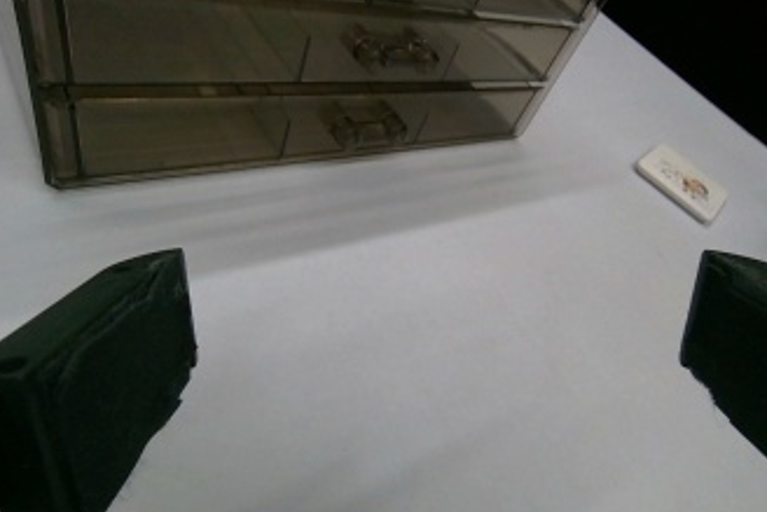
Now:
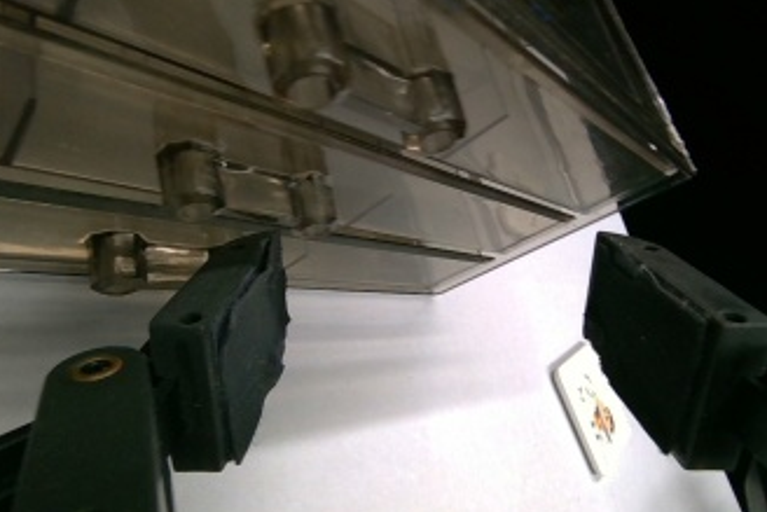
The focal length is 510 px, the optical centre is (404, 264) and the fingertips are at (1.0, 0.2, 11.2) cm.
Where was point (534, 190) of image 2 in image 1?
[534, 11]
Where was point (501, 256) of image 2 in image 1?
[546, 83]
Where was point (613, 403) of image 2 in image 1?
[702, 175]
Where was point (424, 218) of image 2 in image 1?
[461, 62]
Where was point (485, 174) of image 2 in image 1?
[476, 7]
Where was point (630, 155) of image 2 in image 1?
out of view
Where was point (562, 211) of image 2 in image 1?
[565, 25]
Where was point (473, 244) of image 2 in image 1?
[517, 76]
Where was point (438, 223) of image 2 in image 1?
[475, 64]
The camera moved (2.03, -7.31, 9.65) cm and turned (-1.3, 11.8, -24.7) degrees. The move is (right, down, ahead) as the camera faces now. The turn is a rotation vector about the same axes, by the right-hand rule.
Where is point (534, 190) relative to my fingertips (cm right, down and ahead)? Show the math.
Match in image 1: (534, 11)
Lens distortion: small
With the camera's turn undone = (534, 11) rotated by (1.3, -11.8, 24.7) degrees = (521, 63)
Parallax in y = 63 - 190 = -127 px
Pixels from centre = 63 - 264 = -201 px
Depth = (focal length * move down - pixels from centre * move ahead) / parallax = (510 * (-7.31) - (-201) * 9.65) / (-127) = (-3728.1 - (-1939.65)) / (-127) = -1788.45 / (-127) = 14.1 cm
Right of the camera = (x - centre x) * depth / focal length = (534 - 404) * 14.1 / 510 = 3.6 cm
Down from the camera = (y - centre y) * depth / focal length = (190 - 264) * 14.1 / 510 = -2.0 cm
From the fingertips = (right, down, depth) - fingertips = (3.6, -2.0, 14.1) - (1.0, 0.2, 11.2) = (2.6, -2.2, 2.9) cm
If I closed now, would that point be between the fingertips? no
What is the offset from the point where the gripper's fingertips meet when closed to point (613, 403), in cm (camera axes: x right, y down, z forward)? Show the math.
Match in image 1: (702, 175)
Lens distortion: small
With the camera's turn undone = (702, 175) rotated by (1.3, -11.8, 24.7) degrees = (588, 272)
Parallax in y = 272 - 403 = -131 px
Pixels from centre = 272 - 264 = 8 px
Depth = (focal length * move down - pixels from centre * move ahead) / parallax = (510 * (-7.31) - 8 * 9.65) / (-131) = (-3728.1 - 77.2) / (-131) = -3805.3 / (-131) = 29.0 cm
Right of the camera = (x - centre x) * depth / focal length = (613 - 404) * 29.0 / 510 = 11.9 cm
Down from the camera = (y - centre y) * depth / focal length = (403 - 264) * 29.0 / 510 = 7.9 cm
From the fingertips = (right, down, depth) - fingertips = (11.9, 7.9, 29.0) - (1.0, 0.2, 11.2) = (10.9, 7.7, 17.8) cm
If I closed now, would that point be between the fingertips? no
